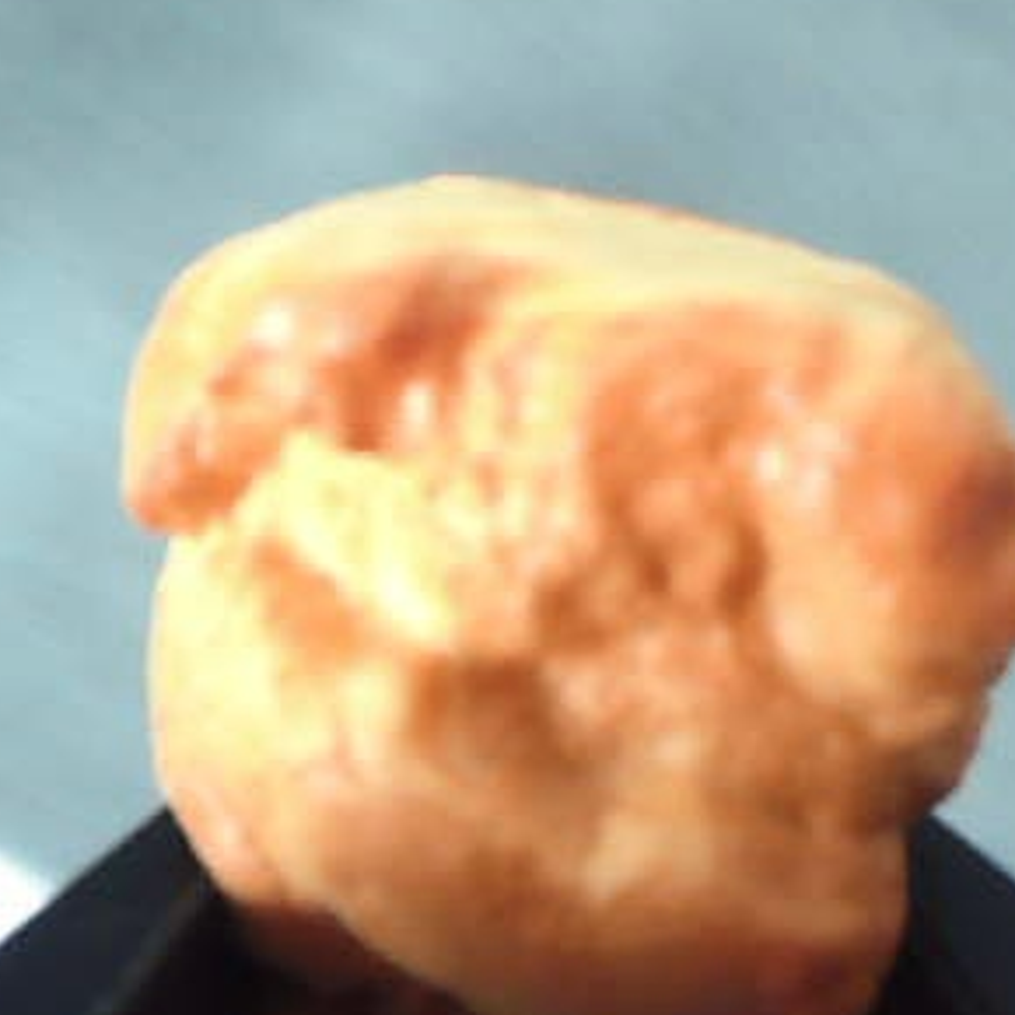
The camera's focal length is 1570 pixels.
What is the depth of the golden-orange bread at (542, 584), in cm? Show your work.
Physical size ≈ 4.8 cm
Edges: (130, 390), (956, 780)
Size in the image = √((956 - 130)² + (780 - 390)²) = 913 px
Depth = focal length × physical size / size in the image = 1570 × 4.8 / 913 = 8.3 cm
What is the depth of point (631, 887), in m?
0.074
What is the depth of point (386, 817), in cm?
7.4
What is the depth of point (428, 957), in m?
0.075
